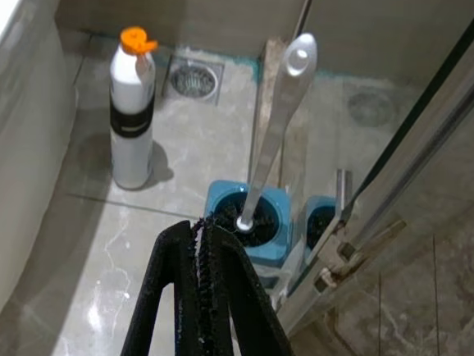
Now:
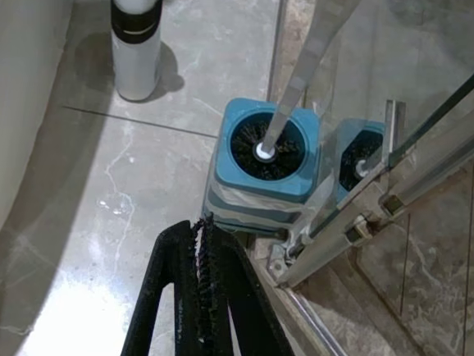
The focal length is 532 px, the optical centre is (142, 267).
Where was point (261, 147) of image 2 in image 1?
[240, 220]
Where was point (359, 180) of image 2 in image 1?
[321, 237]
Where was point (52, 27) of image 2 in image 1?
[59, 128]
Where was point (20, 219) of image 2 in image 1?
[26, 291]
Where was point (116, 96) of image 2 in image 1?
[114, 185]
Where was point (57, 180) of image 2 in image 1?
[61, 257]
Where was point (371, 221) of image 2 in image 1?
[334, 271]
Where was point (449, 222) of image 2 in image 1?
[416, 291]
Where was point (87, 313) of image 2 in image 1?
out of view
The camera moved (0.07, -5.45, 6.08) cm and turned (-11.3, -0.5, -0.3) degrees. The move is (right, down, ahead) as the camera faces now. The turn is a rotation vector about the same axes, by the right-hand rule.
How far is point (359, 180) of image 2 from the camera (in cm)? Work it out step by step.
Match in image 1: (321, 237)
Lens distortion: small
With the camera's turn undone = (321, 237) rotated by (11.3, 0.5, 0.3) degrees = (332, 130)
Disparity in y = 130 - 180 = -50 px
Pixels from centre = 130 - 267 = -137 px
Depth = (focal length × move down - pixels from centre × move ahead) / disparity = (532 × (-5.45) - (-137) × 6.08) / (-50) = (-2899.4 - (-832.96)) / (-50) = -2066.44 / (-50) = 41.3 cm
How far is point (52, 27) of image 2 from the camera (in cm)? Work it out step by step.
Match in image 1: (59, 128)
Lens distortion: small
With the camera's turn undone = (59, 128) rotated by (11.3, 0.5, 0.3) degrees = (59, 8)
Disparity in y = 8 - 27 = -19 px
Pixels from centre = 8 - 267 = -259 px
Depth = (focal length × move down - pixels from centre × move ahead) / disparity = (532 × (-5.45) - (-259) × 6.08) / (-19) = (-2899.4 - (-1574.72)) / (-19) = -1324.68 / (-19) = 69.7 cm
